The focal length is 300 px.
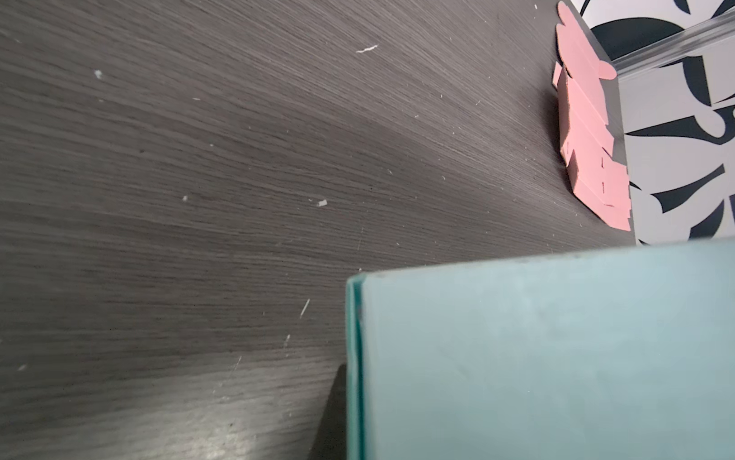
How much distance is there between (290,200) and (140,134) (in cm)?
7.4

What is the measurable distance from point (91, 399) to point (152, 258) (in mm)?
52

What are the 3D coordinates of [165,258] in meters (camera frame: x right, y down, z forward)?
(-0.090, 0.011, 0.135)

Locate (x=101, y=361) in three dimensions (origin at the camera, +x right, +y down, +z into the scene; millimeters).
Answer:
(-104, 47, 121)

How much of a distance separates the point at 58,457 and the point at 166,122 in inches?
4.98

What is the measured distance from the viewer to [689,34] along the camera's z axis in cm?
60.5

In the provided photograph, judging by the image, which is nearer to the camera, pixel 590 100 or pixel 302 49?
pixel 302 49

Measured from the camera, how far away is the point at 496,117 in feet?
1.05

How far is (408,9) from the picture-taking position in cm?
24.7

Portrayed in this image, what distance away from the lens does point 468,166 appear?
0.28 meters

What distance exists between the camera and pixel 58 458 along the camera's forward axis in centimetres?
11.3

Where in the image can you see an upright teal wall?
(577,373)

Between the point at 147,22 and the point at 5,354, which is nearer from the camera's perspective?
the point at 5,354

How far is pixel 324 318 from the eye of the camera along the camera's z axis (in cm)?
18.1

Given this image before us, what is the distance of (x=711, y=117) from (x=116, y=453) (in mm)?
945

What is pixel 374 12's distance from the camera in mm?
222

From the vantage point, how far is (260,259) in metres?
0.16

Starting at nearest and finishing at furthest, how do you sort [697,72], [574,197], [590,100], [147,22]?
[147,22] → [574,197] → [590,100] → [697,72]
